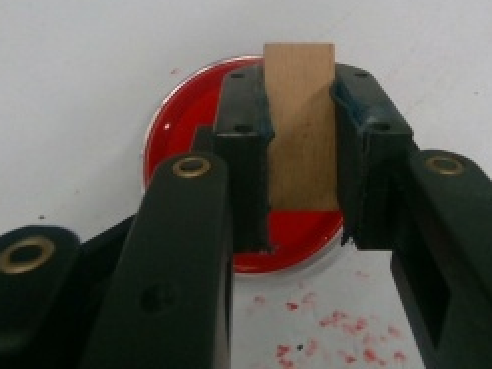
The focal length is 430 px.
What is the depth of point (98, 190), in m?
0.17
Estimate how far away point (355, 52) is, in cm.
17.4
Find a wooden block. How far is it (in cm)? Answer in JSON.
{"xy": [297, 62], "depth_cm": 10.2}
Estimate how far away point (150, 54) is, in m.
0.18
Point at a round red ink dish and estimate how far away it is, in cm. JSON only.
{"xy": [303, 230], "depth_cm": 14.7}
